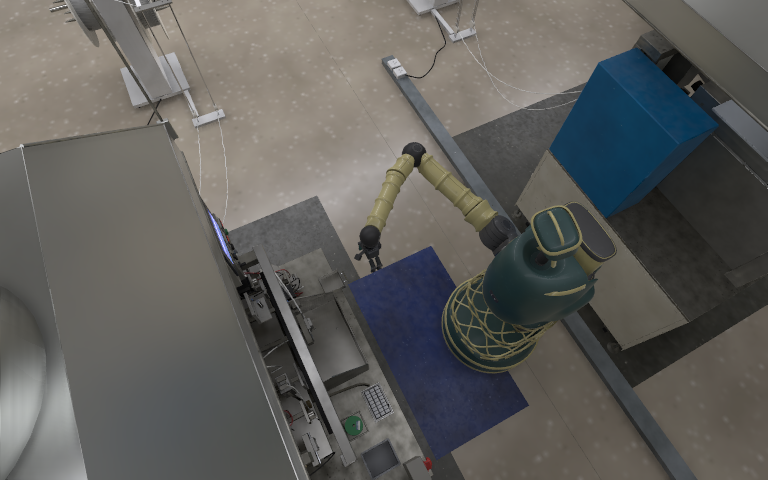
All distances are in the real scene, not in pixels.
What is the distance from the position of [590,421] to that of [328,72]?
3139 millimetres

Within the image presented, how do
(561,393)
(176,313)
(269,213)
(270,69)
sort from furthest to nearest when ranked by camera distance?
(270,69) → (269,213) → (561,393) → (176,313)

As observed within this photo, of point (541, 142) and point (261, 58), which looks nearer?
point (541, 142)

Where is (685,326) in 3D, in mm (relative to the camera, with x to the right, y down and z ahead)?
(1896, 544, 2784)

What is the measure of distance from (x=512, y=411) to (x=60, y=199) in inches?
96.93

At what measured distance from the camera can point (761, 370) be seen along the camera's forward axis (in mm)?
2677

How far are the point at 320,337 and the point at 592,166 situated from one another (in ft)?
5.111

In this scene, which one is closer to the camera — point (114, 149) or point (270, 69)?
point (114, 149)

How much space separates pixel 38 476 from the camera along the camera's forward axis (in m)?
0.481

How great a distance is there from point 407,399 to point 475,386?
16.03 inches

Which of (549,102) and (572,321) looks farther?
(549,102)

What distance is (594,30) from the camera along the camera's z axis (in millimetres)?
3971

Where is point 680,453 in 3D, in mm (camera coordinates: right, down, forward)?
(1651, 1189, 2464)

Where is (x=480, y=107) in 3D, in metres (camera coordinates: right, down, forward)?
(0.772, -1.060, 3.539)

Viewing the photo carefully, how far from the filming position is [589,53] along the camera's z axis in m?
3.840

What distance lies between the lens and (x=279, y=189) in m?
3.156

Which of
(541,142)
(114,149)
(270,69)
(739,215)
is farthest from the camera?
(270,69)

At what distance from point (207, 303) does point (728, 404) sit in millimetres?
3038

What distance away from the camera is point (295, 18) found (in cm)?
394.3

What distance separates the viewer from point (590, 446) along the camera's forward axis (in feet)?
8.099

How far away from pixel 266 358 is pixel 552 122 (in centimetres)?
288.2

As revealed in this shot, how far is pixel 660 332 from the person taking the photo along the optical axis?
224.8 cm

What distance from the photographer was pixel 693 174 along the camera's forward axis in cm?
206.4
